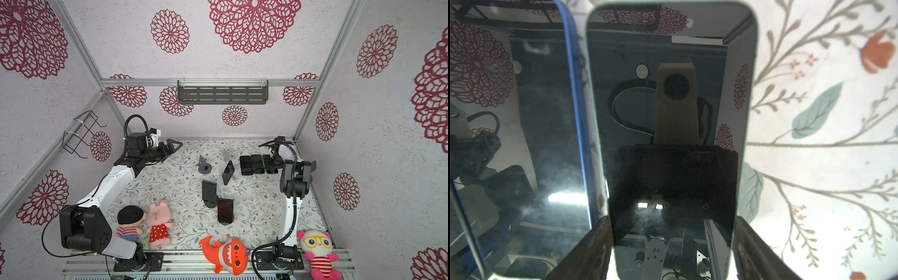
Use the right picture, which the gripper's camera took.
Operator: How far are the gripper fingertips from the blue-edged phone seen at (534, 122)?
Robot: approx. 0.088 meters
